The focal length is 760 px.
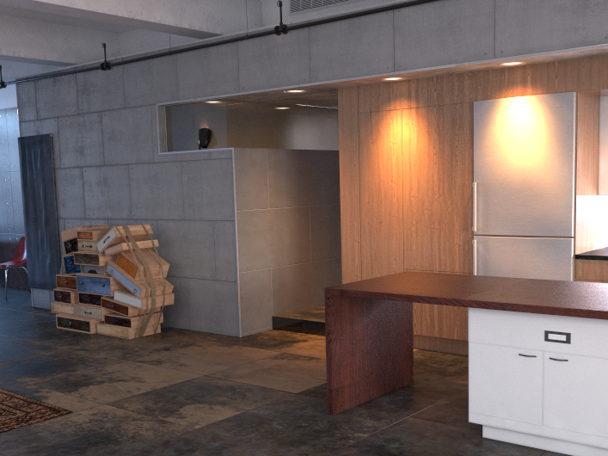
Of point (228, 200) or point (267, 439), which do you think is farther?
point (228, 200)

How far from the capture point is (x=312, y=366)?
7149 millimetres

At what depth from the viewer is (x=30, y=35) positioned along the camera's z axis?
10.3 meters

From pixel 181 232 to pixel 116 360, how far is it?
2024mm

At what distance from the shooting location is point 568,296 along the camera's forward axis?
4.86 meters

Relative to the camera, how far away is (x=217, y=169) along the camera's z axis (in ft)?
28.6

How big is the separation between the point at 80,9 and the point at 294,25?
2102mm

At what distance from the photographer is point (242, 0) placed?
9.29m

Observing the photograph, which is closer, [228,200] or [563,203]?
[563,203]

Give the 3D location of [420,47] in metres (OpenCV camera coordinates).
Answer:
(1.04, -1.61, 6.96)

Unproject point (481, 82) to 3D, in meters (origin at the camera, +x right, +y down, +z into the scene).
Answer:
(1.64, -1.34, 7.13)

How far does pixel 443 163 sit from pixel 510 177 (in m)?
0.74

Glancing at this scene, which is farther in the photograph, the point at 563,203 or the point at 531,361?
the point at 563,203

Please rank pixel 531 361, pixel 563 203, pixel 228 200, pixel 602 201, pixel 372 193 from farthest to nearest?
pixel 228 200
pixel 372 193
pixel 602 201
pixel 563 203
pixel 531 361

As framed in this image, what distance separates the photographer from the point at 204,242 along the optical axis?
895 cm

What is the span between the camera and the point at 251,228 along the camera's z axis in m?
8.79

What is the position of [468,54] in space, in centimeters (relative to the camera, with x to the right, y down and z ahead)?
(141, -149, 666)

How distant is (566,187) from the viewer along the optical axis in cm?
662

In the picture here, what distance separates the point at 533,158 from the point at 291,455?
3.55m

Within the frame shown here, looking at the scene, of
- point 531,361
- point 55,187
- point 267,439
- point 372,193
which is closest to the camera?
point 531,361

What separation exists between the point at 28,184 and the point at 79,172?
1.23 metres

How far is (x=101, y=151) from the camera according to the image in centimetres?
1009

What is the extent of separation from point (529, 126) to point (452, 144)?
0.81 meters
